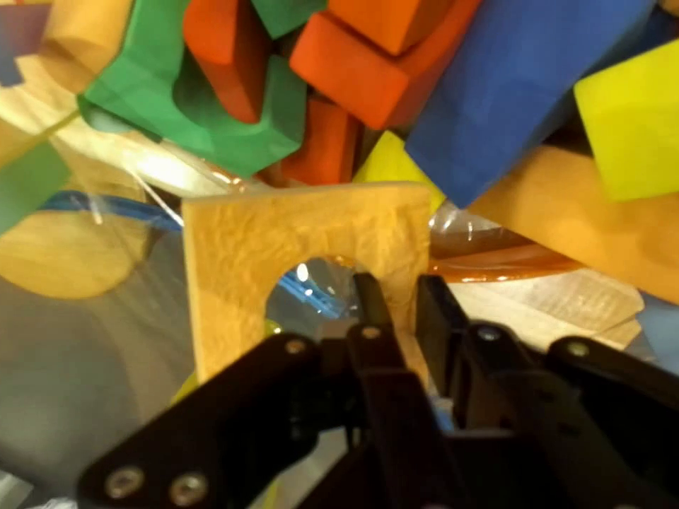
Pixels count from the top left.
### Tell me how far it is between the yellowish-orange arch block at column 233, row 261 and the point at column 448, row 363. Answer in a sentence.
The straight-line distance between the yellowish-orange arch block at column 233, row 261 and the point at column 448, row 363 is 70 millimetres.

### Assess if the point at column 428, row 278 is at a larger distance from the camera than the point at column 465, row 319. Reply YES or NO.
YES

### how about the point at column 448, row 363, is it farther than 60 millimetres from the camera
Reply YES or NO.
YES

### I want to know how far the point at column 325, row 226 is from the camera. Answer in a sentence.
The camera depth at the point at column 325, row 226 is 164 millimetres.

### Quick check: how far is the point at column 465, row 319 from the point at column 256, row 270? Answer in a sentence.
distance from the point at column 465, row 319 to the point at column 256, row 270 is roughly 64 millimetres

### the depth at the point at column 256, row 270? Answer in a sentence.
The distance from the camera to the point at column 256, row 270 is 161 millimetres.

